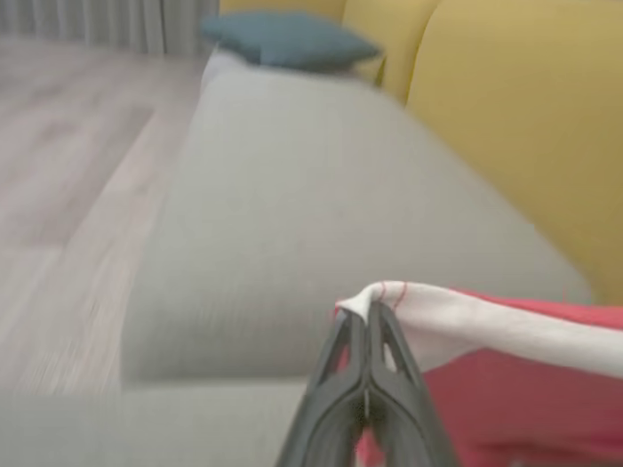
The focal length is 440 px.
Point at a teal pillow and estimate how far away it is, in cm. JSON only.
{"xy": [282, 38], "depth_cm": 132.0}
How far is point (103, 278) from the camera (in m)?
0.908
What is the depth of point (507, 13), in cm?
89.0
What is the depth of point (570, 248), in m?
0.652
